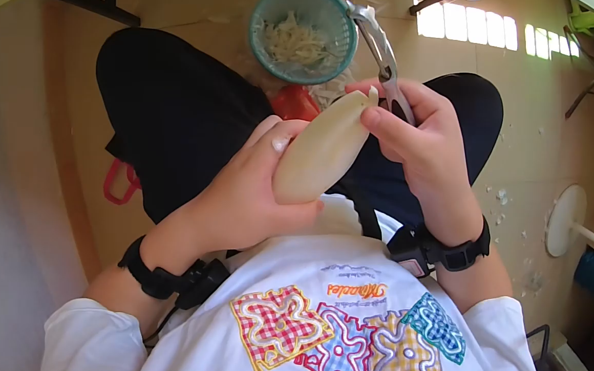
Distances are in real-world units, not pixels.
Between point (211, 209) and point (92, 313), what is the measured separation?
0.506 ft

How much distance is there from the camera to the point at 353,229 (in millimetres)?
351

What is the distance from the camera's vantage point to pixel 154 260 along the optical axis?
0.26 m

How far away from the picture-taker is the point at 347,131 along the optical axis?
21.8cm

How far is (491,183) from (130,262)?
134.4cm

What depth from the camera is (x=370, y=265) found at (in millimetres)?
293

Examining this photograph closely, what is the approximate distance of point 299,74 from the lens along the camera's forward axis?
728 millimetres

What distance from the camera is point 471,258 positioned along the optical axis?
275 mm

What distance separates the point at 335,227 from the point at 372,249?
0.166ft

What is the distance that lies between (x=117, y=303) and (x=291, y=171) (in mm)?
214

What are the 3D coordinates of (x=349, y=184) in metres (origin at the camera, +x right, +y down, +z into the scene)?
(0.072, -0.002, 0.430)

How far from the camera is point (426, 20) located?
0.93 metres

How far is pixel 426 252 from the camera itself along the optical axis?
0.30m

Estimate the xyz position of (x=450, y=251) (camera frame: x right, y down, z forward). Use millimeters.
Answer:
(153, 64, 278)

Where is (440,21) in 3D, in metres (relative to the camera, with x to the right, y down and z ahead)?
(0.539, -0.574, 0.933)

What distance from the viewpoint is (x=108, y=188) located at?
99.0 centimetres

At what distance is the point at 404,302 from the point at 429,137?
0.14m

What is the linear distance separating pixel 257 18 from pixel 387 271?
2.082 feet
